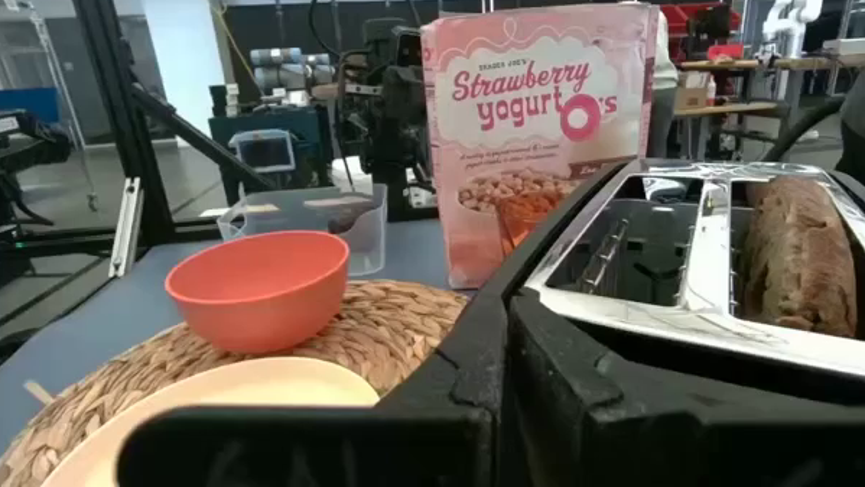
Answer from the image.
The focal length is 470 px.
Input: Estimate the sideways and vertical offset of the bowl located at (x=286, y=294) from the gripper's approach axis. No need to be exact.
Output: Shift 138mm to the left and 110mm down.
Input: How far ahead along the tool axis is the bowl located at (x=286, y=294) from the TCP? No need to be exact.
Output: The bowl located at (x=286, y=294): 209mm.
